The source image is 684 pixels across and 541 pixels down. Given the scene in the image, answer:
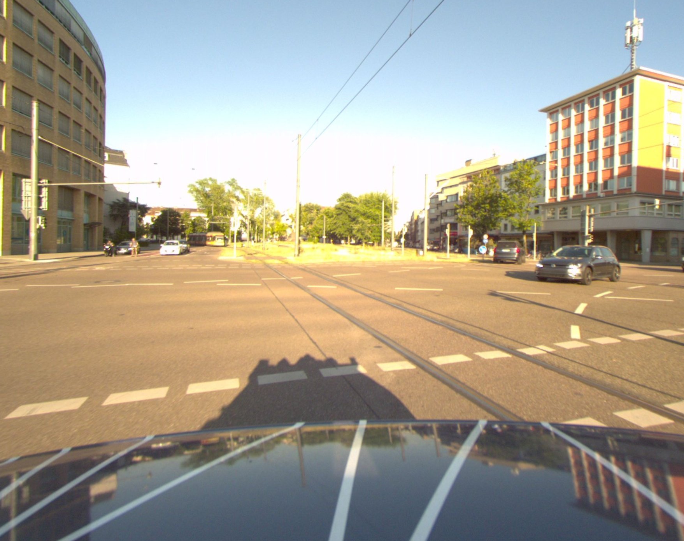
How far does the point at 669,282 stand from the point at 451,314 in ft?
46.1

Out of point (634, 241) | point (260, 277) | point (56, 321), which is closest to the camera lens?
point (56, 321)

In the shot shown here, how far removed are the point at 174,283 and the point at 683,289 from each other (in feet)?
62.9

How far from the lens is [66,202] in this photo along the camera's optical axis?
3840 cm

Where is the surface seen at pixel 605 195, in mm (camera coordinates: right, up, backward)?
(33497, 9423, -42223)

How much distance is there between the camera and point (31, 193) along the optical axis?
89.8 ft

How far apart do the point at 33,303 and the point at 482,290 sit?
12.9 m

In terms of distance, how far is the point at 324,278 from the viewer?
15.8 metres

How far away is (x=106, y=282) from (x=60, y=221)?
113 ft

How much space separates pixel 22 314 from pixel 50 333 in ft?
8.05

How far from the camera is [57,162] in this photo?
3503 cm

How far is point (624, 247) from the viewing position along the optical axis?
46.6 m

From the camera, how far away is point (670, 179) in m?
40.7

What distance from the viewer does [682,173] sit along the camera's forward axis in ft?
135

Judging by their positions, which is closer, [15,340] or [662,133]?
[15,340]

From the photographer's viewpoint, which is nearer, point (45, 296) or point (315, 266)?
point (45, 296)

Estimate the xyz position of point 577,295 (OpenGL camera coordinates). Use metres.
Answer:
(7.39, -0.78, -10.68)

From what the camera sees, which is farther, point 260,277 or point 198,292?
point 260,277

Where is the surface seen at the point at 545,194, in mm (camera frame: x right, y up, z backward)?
(36055, 13410, -59270)

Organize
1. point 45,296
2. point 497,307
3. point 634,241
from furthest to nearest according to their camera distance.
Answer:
point 634,241, point 45,296, point 497,307

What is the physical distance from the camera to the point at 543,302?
954cm

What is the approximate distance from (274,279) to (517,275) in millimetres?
11770

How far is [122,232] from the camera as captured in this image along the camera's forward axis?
76.7 metres
